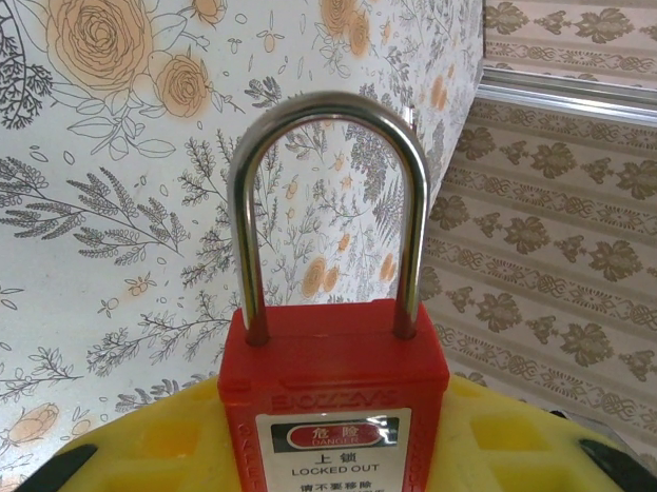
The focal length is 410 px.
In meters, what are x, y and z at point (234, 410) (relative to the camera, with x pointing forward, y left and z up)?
(0.072, 0.016, -0.029)

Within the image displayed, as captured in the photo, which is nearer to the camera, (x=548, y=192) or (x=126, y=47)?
(x=126, y=47)

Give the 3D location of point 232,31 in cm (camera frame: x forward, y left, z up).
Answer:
(20.0, 4.7, 10.6)

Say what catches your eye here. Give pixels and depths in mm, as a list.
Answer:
- red padlock (335, 384): 69 mm

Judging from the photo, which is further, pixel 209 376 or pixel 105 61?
pixel 209 376

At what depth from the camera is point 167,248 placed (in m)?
0.209

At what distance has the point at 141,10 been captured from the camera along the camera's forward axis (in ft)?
0.518

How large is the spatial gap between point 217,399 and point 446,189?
741 mm

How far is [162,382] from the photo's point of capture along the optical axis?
0.239 m

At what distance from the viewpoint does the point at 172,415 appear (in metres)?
0.073

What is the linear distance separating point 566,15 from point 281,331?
703mm

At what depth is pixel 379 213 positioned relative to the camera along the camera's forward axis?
47.8 cm

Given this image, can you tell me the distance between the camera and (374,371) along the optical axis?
0.070 meters

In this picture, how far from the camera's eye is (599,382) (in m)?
0.616

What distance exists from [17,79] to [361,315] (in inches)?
5.29

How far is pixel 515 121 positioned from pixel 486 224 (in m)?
0.204

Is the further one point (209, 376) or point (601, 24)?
point (601, 24)

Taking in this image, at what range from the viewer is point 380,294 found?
0.596 metres
